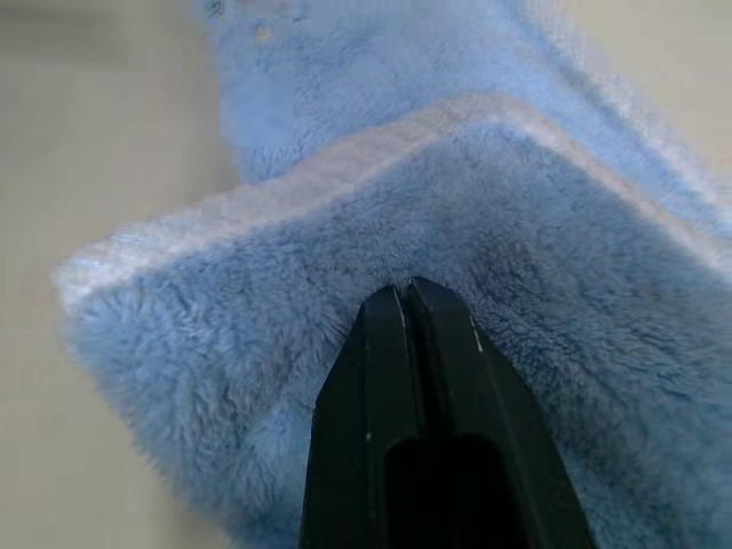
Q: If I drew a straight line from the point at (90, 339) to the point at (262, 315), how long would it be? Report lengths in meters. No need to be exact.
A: 0.03m
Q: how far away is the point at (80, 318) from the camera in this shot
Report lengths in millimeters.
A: 72mm
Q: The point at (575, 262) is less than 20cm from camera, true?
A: yes
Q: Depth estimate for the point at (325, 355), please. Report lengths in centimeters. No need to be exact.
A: 8cm
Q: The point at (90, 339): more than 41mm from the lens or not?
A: yes
